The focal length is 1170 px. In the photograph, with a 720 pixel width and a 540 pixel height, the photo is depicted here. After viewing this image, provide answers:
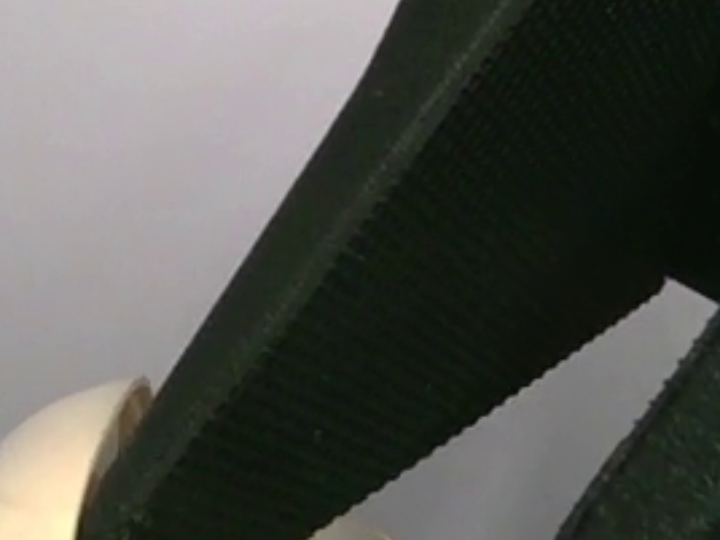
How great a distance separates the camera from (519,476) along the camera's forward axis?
29.45 inches

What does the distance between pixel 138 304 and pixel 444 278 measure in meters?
0.678

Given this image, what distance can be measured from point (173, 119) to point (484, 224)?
647 mm

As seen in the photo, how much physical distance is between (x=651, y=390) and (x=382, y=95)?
2.194 ft

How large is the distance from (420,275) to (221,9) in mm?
636

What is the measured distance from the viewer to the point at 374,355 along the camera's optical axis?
3.52 inches

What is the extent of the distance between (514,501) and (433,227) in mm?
686

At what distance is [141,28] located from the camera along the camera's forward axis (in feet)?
2.323

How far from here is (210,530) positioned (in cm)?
8.8

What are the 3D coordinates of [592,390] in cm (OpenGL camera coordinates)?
(14.1, -7.3, -73.1)

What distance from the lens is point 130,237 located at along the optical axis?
2.435ft

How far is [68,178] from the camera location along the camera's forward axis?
0.738 metres

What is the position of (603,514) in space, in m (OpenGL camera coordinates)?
(0.015, -0.015, -0.074)

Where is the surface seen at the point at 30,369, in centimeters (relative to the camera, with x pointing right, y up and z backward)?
(-21.9, -6.5, -77.3)

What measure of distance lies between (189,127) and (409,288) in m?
0.647

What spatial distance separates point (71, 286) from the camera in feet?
2.478

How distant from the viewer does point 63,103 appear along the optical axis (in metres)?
0.726

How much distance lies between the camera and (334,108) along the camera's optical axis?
705mm
